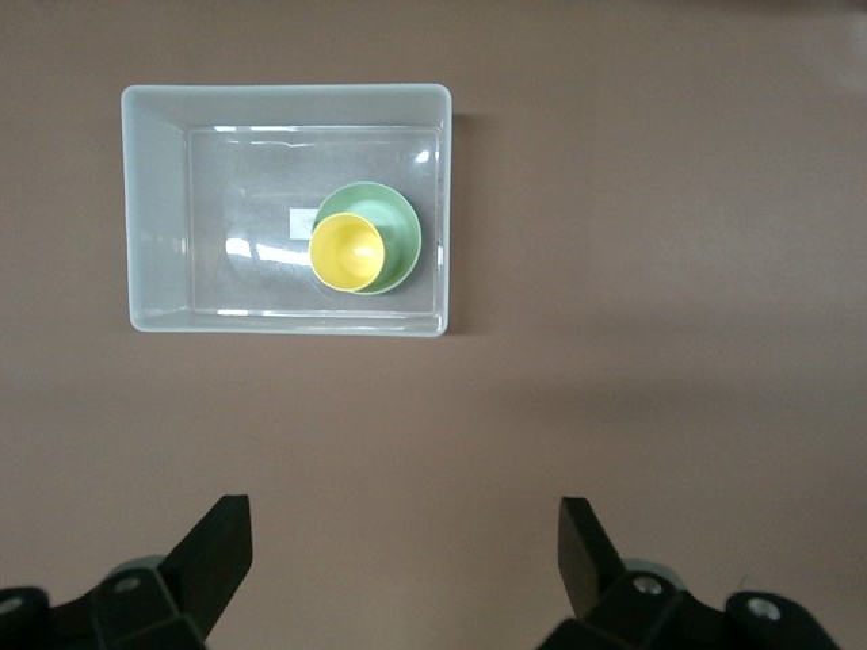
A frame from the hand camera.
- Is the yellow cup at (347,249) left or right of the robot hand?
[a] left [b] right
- [a]
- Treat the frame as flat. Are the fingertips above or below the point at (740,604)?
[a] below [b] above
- [b]
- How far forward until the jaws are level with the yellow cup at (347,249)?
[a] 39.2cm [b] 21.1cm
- [a]
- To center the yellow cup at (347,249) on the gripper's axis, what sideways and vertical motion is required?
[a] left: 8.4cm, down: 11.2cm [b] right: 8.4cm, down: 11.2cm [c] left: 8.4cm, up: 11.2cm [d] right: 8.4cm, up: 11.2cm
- [c]
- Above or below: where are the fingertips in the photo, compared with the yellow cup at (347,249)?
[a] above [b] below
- [b]
